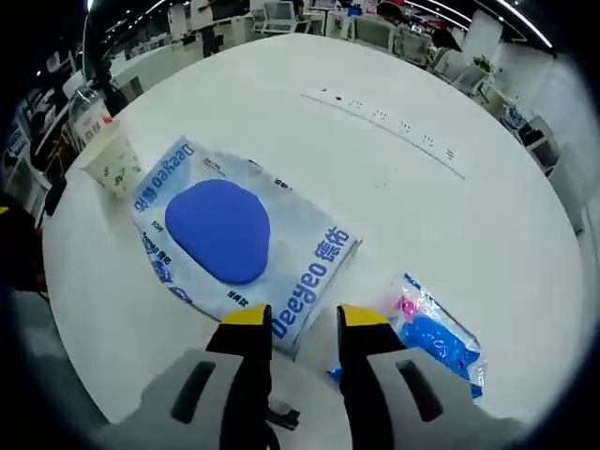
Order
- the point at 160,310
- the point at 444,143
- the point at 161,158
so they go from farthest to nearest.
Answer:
the point at 444,143 → the point at 161,158 → the point at 160,310

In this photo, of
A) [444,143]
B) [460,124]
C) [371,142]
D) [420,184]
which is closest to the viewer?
[420,184]

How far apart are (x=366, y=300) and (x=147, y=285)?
193 mm

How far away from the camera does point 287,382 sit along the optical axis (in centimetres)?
10.9

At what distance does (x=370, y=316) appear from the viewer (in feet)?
0.28

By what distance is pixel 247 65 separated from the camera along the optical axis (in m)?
0.36

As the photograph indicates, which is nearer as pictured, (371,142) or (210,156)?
(210,156)

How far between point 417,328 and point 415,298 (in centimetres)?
2.7

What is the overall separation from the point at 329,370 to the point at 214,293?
10.3cm

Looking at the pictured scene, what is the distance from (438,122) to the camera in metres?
0.28

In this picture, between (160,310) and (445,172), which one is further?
(445,172)

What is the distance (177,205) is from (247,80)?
30.4 cm

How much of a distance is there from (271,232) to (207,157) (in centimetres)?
11.1

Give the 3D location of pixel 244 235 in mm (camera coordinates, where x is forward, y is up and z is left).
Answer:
(149, -11, 46)

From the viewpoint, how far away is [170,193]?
16.7 cm

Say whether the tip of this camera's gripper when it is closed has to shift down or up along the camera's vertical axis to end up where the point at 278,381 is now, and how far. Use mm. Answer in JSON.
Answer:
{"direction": "down", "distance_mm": 62}

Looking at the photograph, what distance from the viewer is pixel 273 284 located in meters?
0.13

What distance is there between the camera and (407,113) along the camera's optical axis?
27.7 centimetres

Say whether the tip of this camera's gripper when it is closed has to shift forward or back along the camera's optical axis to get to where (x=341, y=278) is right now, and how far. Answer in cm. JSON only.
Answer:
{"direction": "forward", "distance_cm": 2.2}

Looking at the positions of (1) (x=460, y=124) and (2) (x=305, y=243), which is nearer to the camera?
(2) (x=305, y=243)

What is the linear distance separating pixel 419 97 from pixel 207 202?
47.3cm

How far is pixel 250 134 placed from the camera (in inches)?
8.78

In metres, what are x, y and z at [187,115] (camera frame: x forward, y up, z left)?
(0.250, 0.173, 0.191)

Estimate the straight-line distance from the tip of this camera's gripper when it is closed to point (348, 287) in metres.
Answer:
0.03

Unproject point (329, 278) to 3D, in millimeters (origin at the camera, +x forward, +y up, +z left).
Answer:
(129, -39, -17)

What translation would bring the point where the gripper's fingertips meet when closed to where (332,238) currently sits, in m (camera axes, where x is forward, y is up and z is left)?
(0.019, 0.043, -0.010)

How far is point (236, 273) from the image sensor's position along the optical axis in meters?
0.14
